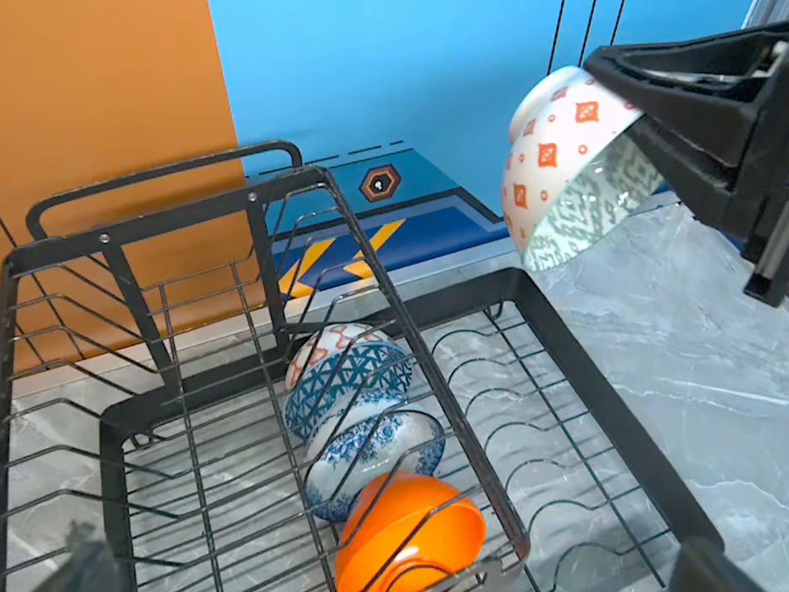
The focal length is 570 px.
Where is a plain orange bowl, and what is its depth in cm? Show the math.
Position in the image: (426, 556)
Edges: (334, 567), (467, 499)
Size in the image = √((467 − 334)² + (567 − 499)²) = 149 px
Real size ≈ 9.8 cm
Distance from the camera = focal length × real size / size in the image = 570 × 9.8 / 149 = 37.5 cm
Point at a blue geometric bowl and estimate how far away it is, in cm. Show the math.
Position in the image: (358, 382)
Edges: (333, 356), (361, 420)
Size in the image = √((361 − 333)² + (420 − 356)²) = 70 px
Real size ≈ 5.2 cm
Distance from the camera = focal length × real size / size in the image = 570 × 5.2 / 70 = 42.3 cm
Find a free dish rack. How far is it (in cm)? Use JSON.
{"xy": [138, 436], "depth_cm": 52.6}
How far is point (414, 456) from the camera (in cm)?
44.0
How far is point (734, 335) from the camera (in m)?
0.615
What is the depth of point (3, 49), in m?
0.399
